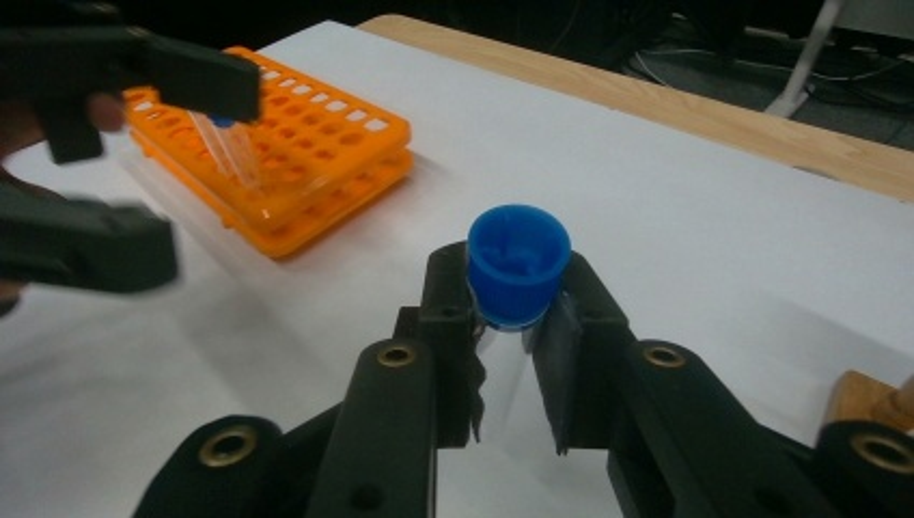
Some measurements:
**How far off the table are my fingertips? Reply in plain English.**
The tool tip's height over the table is 0.121 metres.

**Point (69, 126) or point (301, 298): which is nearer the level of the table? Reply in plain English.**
Of point (69, 126) and point (301, 298), point (301, 298) is lower.

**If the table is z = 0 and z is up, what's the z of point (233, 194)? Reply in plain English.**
Measured up from the table, point (233, 194) is at 0.048 metres.

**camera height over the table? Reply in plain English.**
The lens's height over the table is 0.210 metres.

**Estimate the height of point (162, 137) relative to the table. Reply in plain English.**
Point (162, 137) is 0.046 metres above the table.

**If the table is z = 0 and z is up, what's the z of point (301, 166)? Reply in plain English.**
Measured up from the table, point (301, 166) is at 0.045 metres.

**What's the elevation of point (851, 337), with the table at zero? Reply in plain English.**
Point (851, 337) is 0.000 metres above the table.

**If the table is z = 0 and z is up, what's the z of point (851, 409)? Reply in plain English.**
Point (851, 409) is 0.015 metres above the table.

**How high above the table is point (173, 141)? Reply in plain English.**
Measured up from the table, point (173, 141) is at 0.046 metres.

